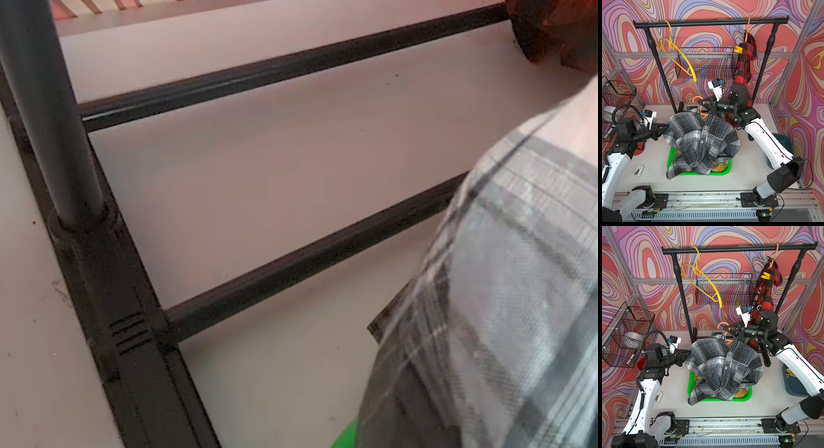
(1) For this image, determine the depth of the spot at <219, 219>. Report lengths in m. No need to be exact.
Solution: approx. 0.44 m
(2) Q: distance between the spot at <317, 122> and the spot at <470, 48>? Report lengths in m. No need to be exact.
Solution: approx. 0.18 m
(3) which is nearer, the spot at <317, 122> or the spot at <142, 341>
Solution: the spot at <142, 341>
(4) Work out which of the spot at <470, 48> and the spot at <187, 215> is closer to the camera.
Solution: the spot at <187, 215>
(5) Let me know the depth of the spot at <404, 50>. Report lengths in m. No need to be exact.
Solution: approx. 0.55 m
